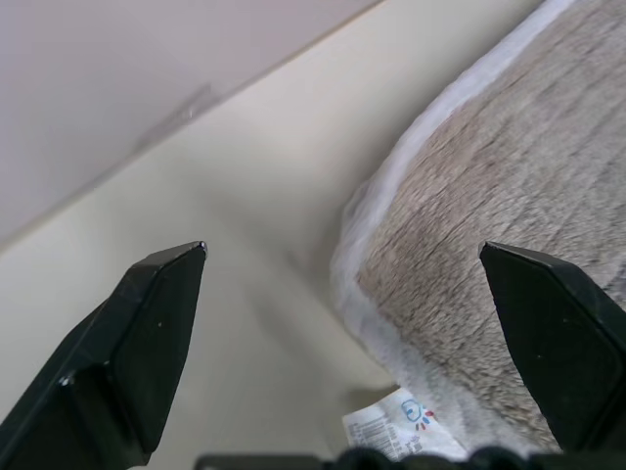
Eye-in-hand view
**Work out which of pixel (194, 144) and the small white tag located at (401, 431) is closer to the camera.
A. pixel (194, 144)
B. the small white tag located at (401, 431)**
B

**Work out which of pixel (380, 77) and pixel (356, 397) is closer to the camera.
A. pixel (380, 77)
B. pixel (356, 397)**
B

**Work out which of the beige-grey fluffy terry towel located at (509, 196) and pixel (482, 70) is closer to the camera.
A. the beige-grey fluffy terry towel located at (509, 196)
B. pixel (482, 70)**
A

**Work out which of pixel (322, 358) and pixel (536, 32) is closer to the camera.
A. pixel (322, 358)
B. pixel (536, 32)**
A

